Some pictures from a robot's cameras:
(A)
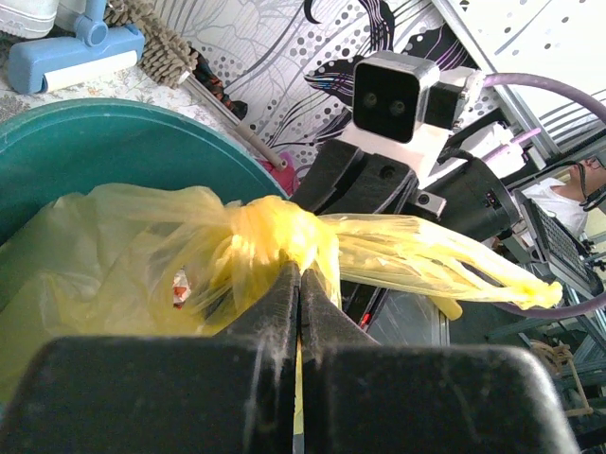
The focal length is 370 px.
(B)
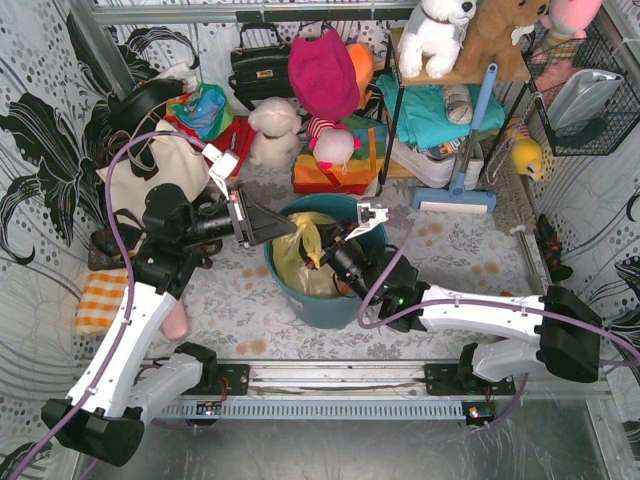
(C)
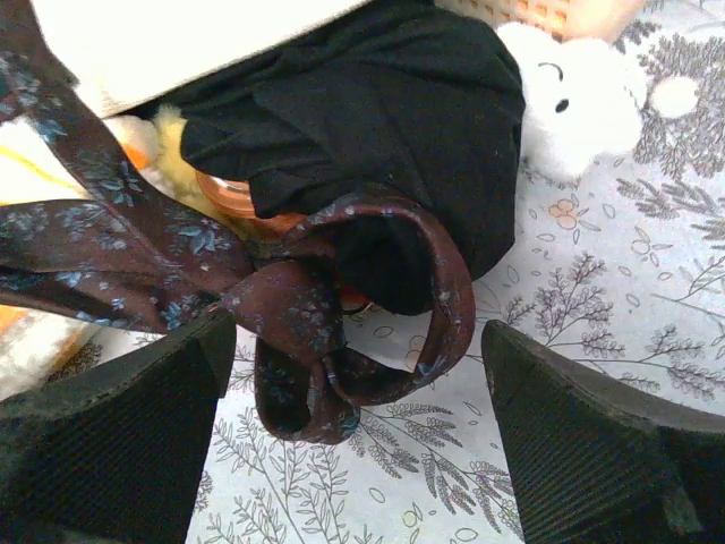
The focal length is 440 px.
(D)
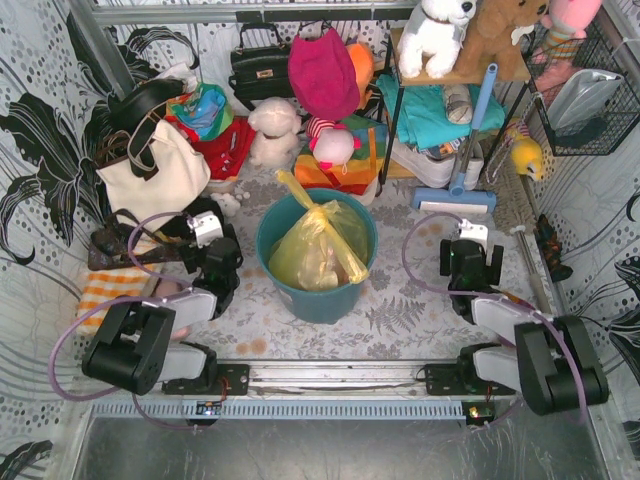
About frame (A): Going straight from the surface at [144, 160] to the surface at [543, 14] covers 70.5 cm.
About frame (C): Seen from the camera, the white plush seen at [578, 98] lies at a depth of 20.4 cm.
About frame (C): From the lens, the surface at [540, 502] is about 10.1 cm away.
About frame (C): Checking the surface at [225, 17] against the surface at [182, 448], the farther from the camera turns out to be the surface at [225, 17].
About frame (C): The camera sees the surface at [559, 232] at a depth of 23.6 cm.
